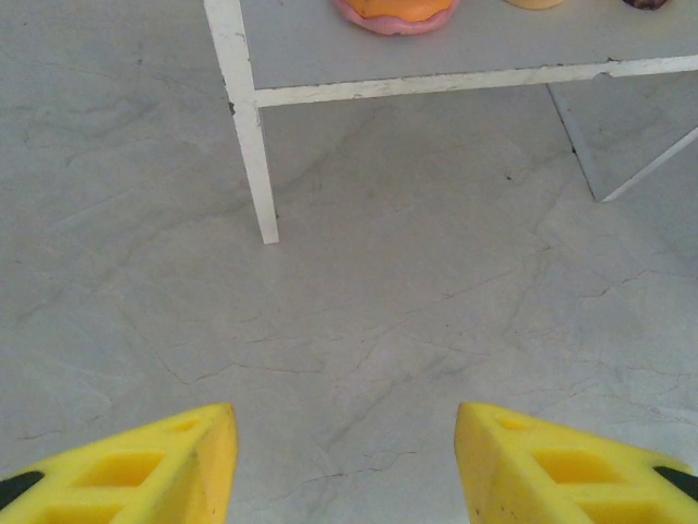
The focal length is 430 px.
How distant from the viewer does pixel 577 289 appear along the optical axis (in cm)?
33.7

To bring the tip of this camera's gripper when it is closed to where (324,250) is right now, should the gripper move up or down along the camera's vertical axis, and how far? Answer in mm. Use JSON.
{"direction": "up", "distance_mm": 45}

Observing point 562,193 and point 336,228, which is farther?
point 562,193

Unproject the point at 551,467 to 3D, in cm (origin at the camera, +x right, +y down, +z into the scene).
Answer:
(3.3, 3.3, 6.8)

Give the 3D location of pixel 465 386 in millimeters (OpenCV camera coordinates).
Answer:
(87, 88, 304)

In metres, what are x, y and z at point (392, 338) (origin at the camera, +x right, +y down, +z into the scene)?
(0.036, 0.055, 0.312)

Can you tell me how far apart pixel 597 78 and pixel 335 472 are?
431 mm

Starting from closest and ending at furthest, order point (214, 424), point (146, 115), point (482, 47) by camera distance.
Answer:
point (214, 424) < point (482, 47) < point (146, 115)

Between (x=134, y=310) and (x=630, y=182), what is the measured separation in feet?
1.278

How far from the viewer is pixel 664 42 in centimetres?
20.8

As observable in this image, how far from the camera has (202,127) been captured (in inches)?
14.21

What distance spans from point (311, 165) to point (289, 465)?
0.746ft

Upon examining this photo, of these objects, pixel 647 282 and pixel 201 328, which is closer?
pixel 201 328

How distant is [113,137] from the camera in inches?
13.83

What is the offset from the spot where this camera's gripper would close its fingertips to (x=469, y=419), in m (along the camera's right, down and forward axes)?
(0.024, -0.005, -0.010)

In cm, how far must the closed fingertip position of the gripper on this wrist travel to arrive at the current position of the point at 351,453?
21.1

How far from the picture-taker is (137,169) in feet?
1.124

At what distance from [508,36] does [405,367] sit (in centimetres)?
21.2

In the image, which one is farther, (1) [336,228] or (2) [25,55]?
(2) [25,55]

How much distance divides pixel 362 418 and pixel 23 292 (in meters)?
0.256

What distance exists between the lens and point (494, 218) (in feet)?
1.157

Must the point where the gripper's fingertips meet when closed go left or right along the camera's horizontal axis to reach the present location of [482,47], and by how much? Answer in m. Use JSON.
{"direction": "right", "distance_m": 0.064}

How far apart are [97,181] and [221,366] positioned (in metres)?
0.180

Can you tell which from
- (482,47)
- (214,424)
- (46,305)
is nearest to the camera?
(214,424)

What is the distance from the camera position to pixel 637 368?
1.045 feet

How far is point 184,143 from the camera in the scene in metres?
0.354

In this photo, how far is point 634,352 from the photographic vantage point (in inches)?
12.70
